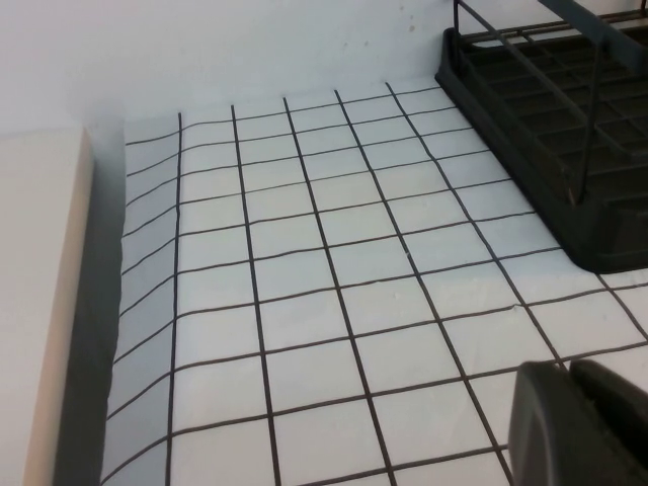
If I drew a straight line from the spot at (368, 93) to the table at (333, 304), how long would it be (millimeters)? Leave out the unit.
273

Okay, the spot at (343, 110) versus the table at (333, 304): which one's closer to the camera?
table at (333, 304)

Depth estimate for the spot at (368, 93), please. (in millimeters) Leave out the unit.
559

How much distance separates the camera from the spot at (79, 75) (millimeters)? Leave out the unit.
534

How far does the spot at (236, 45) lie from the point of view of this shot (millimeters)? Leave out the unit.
535

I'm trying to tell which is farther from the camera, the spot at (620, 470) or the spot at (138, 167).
spot at (138, 167)

